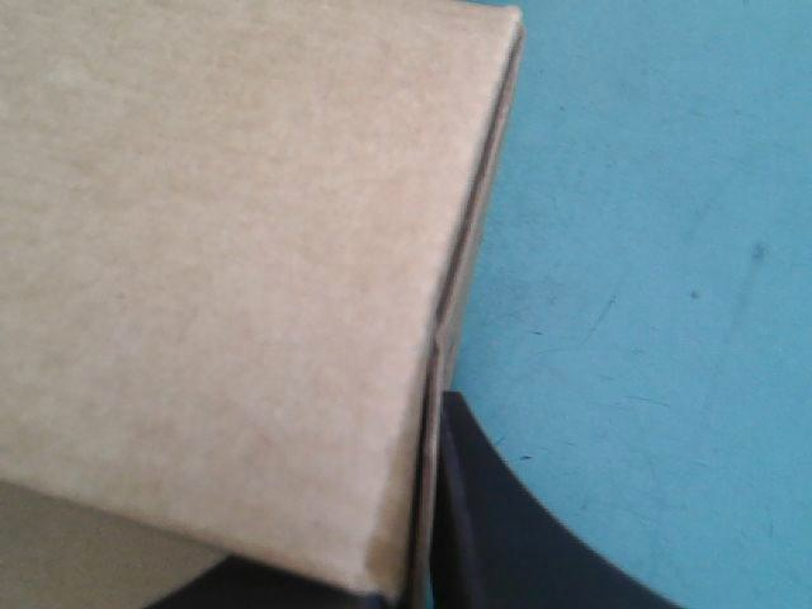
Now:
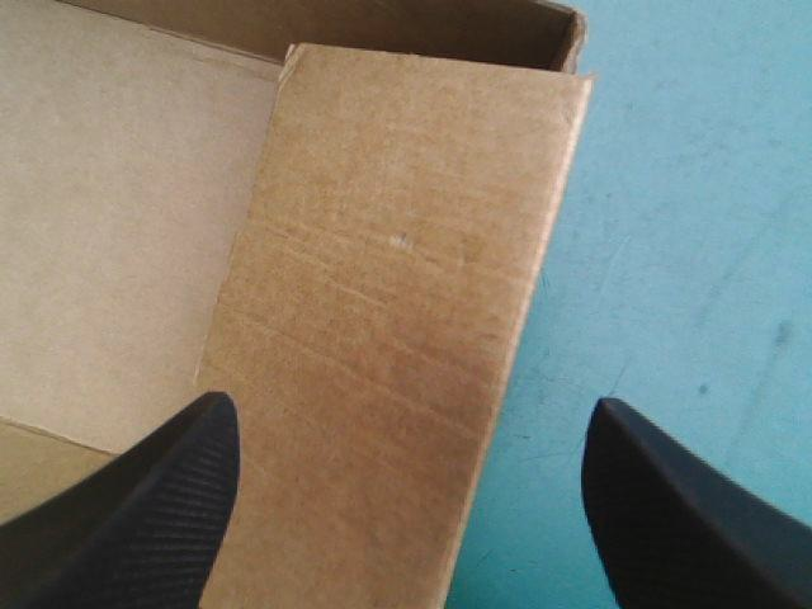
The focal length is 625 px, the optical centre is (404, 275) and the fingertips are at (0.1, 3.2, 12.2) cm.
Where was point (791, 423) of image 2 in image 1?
[774, 323]
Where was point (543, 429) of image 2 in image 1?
[554, 326]
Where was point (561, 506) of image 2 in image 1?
[572, 397]
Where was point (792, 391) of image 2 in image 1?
[772, 297]
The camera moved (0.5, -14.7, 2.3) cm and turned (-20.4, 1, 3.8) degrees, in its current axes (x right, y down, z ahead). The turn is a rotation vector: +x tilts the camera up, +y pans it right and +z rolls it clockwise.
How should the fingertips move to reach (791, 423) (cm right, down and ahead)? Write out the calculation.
Match in image 1: (774, 323)
Lens distortion: small
With the camera's turn undone = (774, 323) rotated by (20.4, -1, -3.8) degrees = (770, 71)
Disparity in y = 71 - 423 = -352 px
Pixels from centre = 71 - 275 = -204 px
Depth = (focal length · move down - pixels from centre · move ahead) / disparity = (625 · (-14.7) - (-204) · 2.3) / (-352) = (-9187.5 - (-469.2)) / (-352) = -8718.3 / (-352) = 24.8 cm
Right of the camera ≈ 15.1 cm
Down from the camera ≈ 5.8 cm
From the fingertips = (right, down, depth) - fingertips = (15.1, 5.8, 24.8) - (0.1, 3.2, 12.2) = (15.0, 2.6, 12.6) cm
Would the fingertips close on that exact spot? no
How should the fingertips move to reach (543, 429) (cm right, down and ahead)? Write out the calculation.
Match in image 1: (554, 326)
Lens distortion: small
With the camera's turn undone = (554, 326) rotated by (20.4, -1, -3.8) degrees = (543, 89)
Disparity in y = 89 - 429 = -340 px
Pixels from centre = 89 - 275 = -186 px
Depth = (focal length · move down - pixels from centre · move ahead) / disparity = (625 · (-14.7) - (-186) · 2.3) / (-340) = (-9187.5 - (-427.8)) / (-340) = -8759.7 / (-340) = 25.8 cm
Right of the camera = (x - centre x) · depth / focal length = (543 - 404) · 25.8 / 625 = 5.7 cm
Down from the camera = (y - centre y) · depth / focal length = (429 - 275) · 25.8 / 625 = 6.4 cm
From the fingertips = (right, down, depth) - fingertips = (5.7, 6.4, 25.8) - (0.1, 3.2, 12.2) = (5.6, 3.2, 13.6) cm
Would the fingertips close on that exact spot? no
